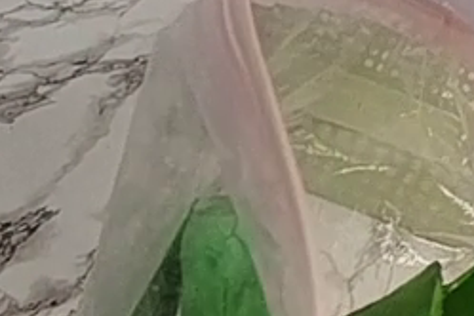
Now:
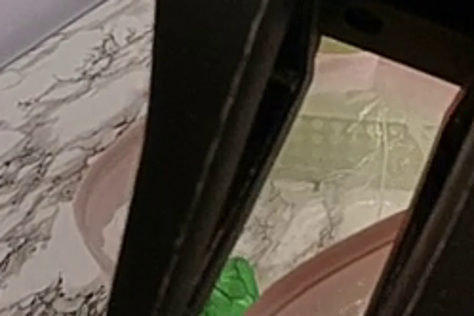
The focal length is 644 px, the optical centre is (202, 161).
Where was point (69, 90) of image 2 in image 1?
[36, 15]
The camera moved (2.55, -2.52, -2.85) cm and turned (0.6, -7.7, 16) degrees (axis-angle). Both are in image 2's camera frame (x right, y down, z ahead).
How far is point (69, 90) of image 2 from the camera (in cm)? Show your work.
In image 1: (36, 15)
Lens distortion: too large to triangulate
Depth: about 67.1 cm
